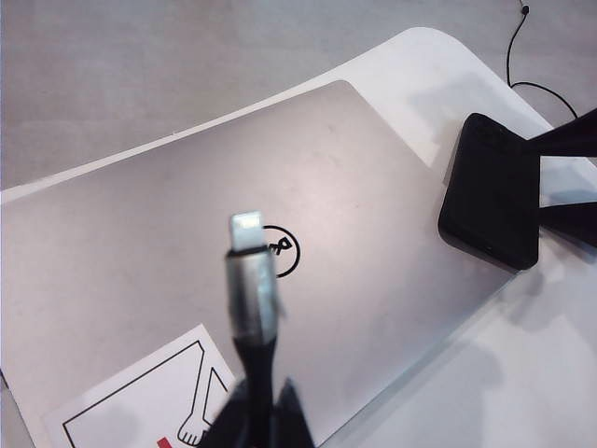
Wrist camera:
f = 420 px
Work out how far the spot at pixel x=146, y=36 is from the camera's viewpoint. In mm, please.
Close to 1381 mm.
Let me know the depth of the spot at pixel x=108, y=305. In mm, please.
The camera is 251 mm from the spot at pixel x=108, y=305.
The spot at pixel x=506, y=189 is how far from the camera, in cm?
37.0 cm or so.
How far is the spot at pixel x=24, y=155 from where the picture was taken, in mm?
The spot at pixel x=24, y=155 sits about 1077 mm away.
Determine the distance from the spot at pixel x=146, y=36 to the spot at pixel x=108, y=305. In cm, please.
Approximately 136.8 cm.
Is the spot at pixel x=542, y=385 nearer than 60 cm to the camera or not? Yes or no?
Yes
